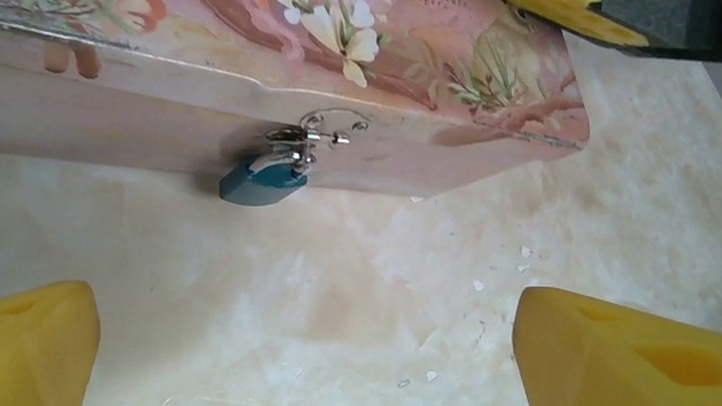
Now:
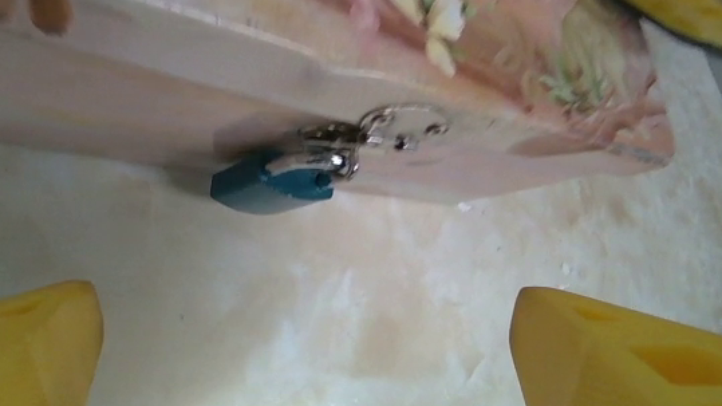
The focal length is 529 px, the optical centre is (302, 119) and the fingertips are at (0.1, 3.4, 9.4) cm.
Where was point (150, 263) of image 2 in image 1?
[126, 245]
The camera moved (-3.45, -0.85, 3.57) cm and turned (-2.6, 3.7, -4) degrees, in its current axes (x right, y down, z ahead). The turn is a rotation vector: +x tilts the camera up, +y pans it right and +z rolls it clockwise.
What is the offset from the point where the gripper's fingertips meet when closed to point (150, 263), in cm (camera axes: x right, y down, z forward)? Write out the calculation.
Same point in image 1: (126, 245)
Lens distortion: small
With the camera's turn undone = (126, 245) rotated by (2.6, -3.7, 4) degrees = (81, 209)
Disparity in x = 81 − 150 = -69 px
Pixels from centre = 81 − 302 = -221 px
Depth = (focal length × move right − pixels from centre × move ahead) / disparity = (529 × (-3.45) − (-221) × 3.57) / (-69) = (-1825.05 − (-788.97)) / (-69) = -1036.08 / (-69) = 15.0 cm
Right of the camera = (x − centre x) × depth / focal length = (150 − 302) × 15.0 / 529 = -4.3 cm
Down from the camera = (y − centre y) × depth / focal length = (263 − 119) × 15.0 / 529 = 4.1 cm
From the fingertips = (right, down, depth) − fingertips = (-4.3, 4.1, 15.0) − (0.1, 3.4, 9.4) = (-4.4, 0.7, 5.6) cm
Between the fingers? no
